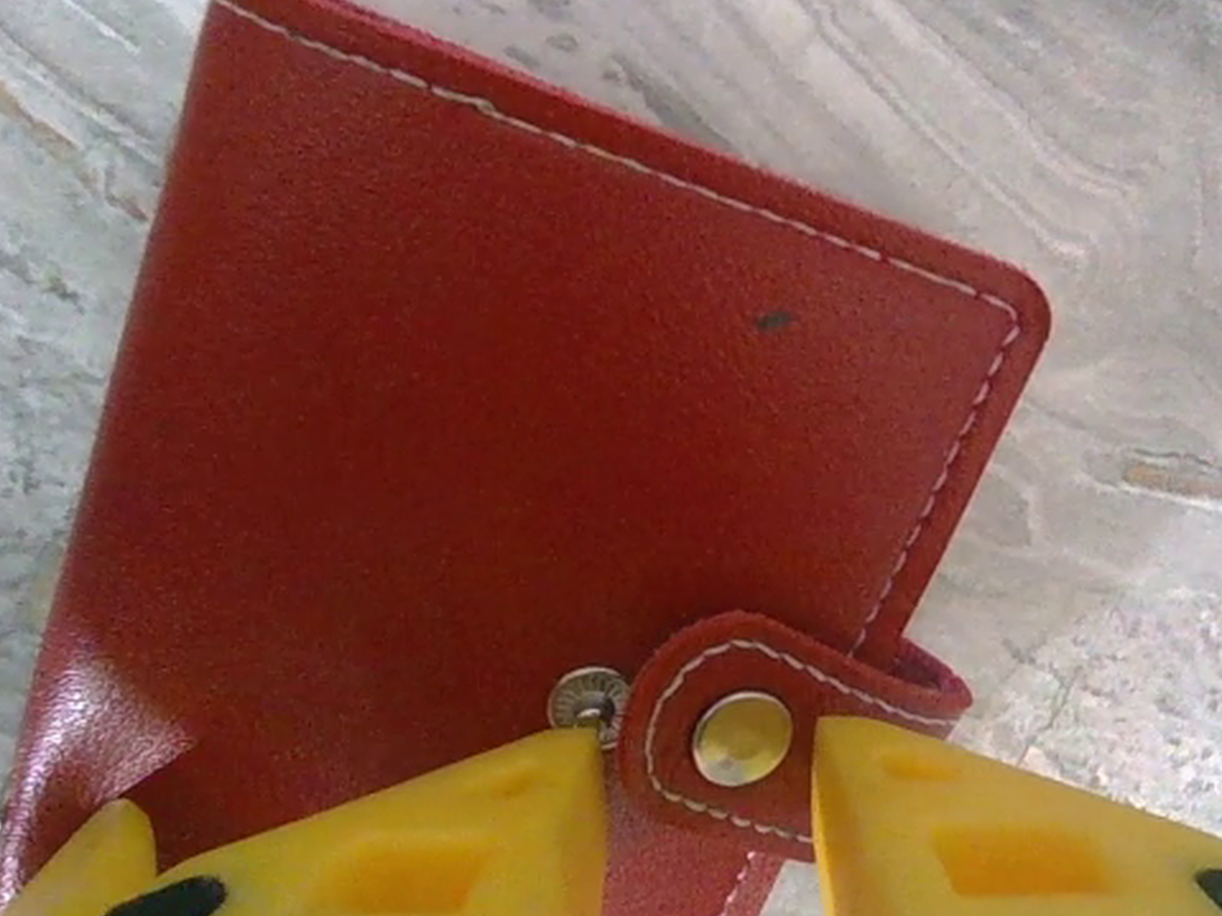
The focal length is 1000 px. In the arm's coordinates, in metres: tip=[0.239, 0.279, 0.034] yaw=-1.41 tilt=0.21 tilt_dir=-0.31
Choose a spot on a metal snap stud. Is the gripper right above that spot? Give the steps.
Metal snap stud: pixel (743, 736)
Spot straight below the gripper: (711, 771)
Error right in the image ≈ 0.003 m
Error up in the image ≈ 0.005 m
Image right, in the arm's axes = (cos(yaw), sin(yaw)) = (cos(-1.41), sin(-1.41)) = (0.160, -0.987)
Image up, in the arm's axes = (-sin(yaw), cos(yaw)) = (0.987, 0.160)
Move = error right * image right + error up * image up = 0.003 * (0.160, -0.987) + 0.005 * (0.987, 0.160) = (0.005, -0.002) m
New position = tip + move = (0.239, 0.279) + (0.005, -0.002) = (0.244, 0.277) m
Length of the move = sqrt(0.005^2 + (-0.002)^2) = 0.005 m
Lined up (within 0.02 m)? 0.005 < 0.02, so yes
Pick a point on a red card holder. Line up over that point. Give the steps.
Red card holder: pixel (511, 391)
Spot straight below the gripper: (711, 771)
Error right in the image ≈ -0.016 m
Error up in the image ≈ 0.037 m
Image right, in the arm's axes = (cos(yaw), sin(yaw)) = (cos(-1.41), sin(-1.41)) = (0.160, -0.987)
Image up, in the arm's axes = (-sin(yaw), cos(yaw)) = (0.987, 0.160)
Move = error right * image right + error up * image up = -0.016 * (0.160, -0.987) + 0.037 * (0.987, 0.160) = (0.034, 0.022) m
New position = tip + move = (0.239, 0.279) + (0.034, 0.022) = (0.273, 0.301) m
Length of the move = sqrt(0.034^2 + 0.022^2) = 0.040 m
Lined up before the move (within 0.02 m)? 0.040 >= 0.02, so no
